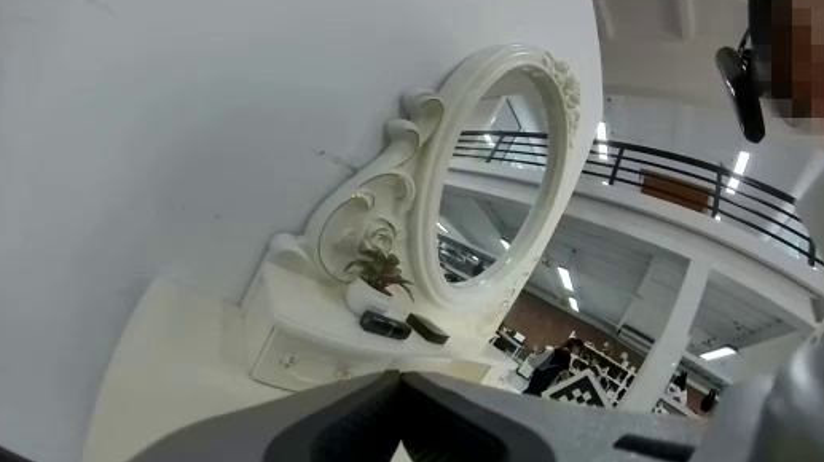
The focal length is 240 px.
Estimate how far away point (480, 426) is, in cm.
6.1
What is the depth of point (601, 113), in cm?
83.3
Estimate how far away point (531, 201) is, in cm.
293.7
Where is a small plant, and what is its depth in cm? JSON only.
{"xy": [378, 268], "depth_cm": 30.3}
